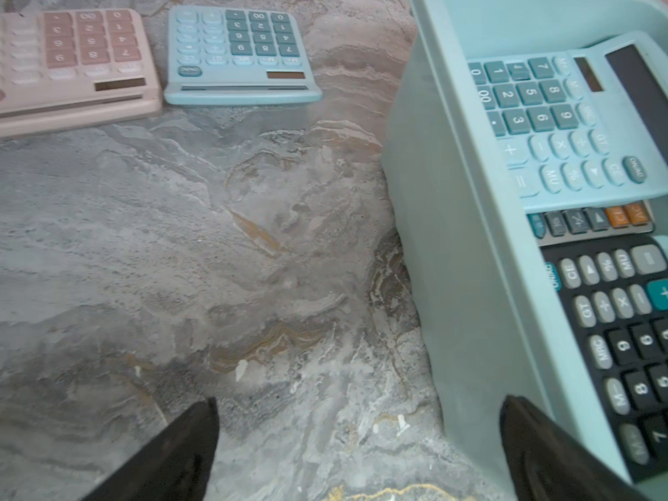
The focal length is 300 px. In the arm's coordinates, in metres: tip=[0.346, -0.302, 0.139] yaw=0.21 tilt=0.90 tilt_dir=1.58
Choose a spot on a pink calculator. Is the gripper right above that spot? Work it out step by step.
Pink calculator: at (55, 63)
Spot straight below the gripper: (316, 393)
Error right in the image ≈ -0.207 m
Error up in the image ≈ 0.212 m
Image right, in the arm's axes = (cos(yaw), sin(yaw)) = (cos(0.21), sin(0.21)) = (0.978, 0.208)
Image up, in the arm's axes = (-sin(yaw), cos(yaw)) = (-0.208, 0.978)
Move = error right * image right + error up * image up = -0.207 * (0.978, 0.208) + 0.212 * (-0.208, 0.978) = (-0.247, 0.164) m
Target = tip + move = (0.346, -0.302) + (-0.247, 0.164) = (0.099, -0.138) m
Length of the move = sqrt((-0.247)^2 + 0.164^2) = 0.296 m
Lined up (within 0.02 m)? 0.296 >= 0.02, so no
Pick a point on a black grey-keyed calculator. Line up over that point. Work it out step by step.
Black grey-keyed calculator: at (647, 355)
Spot straight below the gripper: (316, 393)
Error right in the image ≈ 0.169 m
Error up in the image ≈ 0.018 m
Image right, in the arm's axes = (cos(yaw), sin(yaw)) = (cos(0.21), sin(0.21)) = (0.978, 0.208)
Image up, in the arm's axes = (-sin(yaw), cos(yaw)) = (-0.208, 0.978)
Move = error right * image right + error up * image up = 0.169 * (0.978, 0.208) + 0.018 * (-0.208, 0.978) = (0.162, 0.053) m
Target = tip + move = (0.346, -0.302) + (0.162, 0.053) = (0.508, -0.249) m
Length of the move = sqrt(0.162^2 + 0.053^2) = 0.170 m
Already lined up (within 0.02 m)? 0.170 >= 0.02, so no
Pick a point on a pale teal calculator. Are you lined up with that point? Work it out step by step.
Pale teal calculator: at (586, 119)
Spot straight below the gripper: (316, 393)
Error right in the image ≈ 0.149 m
Error up in the image ≈ 0.148 m
Image right, in the arm's axes = (cos(yaw), sin(yaw)) = (cos(0.21), sin(0.21)) = (0.978, 0.208)
Image up, in the arm's axes = (-sin(yaw), cos(yaw)) = (-0.208, 0.978)
Move = error right * image right + error up * image up = 0.149 * (0.978, 0.208) + 0.148 * (-0.208, 0.978) = (0.115, 0.176) m
Target = tip + move = (0.346, -0.302) + (0.115, 0.176) = (0.461, -0.126) m
Length of the move = sqrt(0.115^2 + 0.176^2) = 0.210 m
Lined up (within 0.02 m)? 0.210 >= 0.02, so no
